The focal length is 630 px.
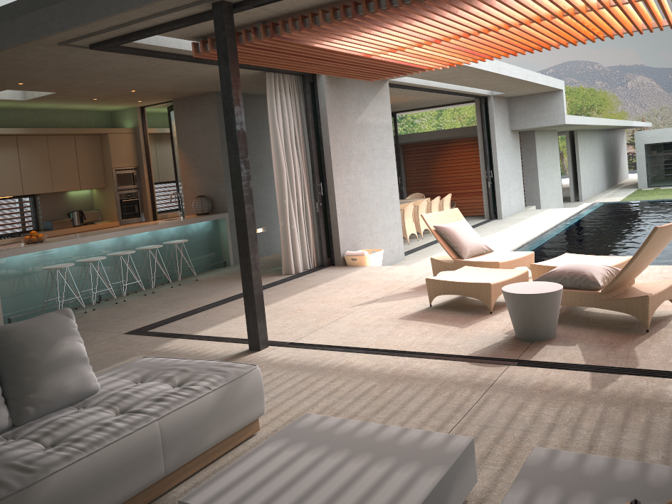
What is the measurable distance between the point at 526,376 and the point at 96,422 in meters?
2.65

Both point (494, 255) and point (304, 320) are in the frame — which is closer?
point (304, 320)

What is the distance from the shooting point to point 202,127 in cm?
1065

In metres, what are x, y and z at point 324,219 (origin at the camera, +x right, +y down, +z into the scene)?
(-0.18, -0.50, 9.64)

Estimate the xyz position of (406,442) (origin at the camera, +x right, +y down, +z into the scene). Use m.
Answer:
(0.31, 0.84, 2.86)

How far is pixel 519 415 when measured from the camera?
143 inches

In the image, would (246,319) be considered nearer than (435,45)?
Yes

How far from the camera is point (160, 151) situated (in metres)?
12.3

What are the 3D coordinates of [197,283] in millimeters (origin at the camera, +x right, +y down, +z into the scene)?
(-2015, 455, 9233)

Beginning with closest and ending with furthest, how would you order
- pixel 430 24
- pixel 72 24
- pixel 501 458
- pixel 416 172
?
pixel 501 458, pixel 72 24, pixel 430 24, pixel 416 172

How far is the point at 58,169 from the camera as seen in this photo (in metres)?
10.4

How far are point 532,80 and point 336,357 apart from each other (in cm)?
1088

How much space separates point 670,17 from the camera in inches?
273

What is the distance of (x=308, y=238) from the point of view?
31.4 feet

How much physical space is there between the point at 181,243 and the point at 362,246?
2.89m

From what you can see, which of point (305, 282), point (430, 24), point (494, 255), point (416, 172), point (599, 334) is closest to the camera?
point (599, 334)

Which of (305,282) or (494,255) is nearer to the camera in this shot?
(494,255)

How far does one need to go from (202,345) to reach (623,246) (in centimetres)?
785

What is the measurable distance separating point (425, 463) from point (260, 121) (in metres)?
9.50

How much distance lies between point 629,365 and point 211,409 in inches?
109

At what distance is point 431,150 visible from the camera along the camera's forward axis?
72.3 feet

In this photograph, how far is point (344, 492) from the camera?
98.0 inches

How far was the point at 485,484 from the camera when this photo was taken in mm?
2934
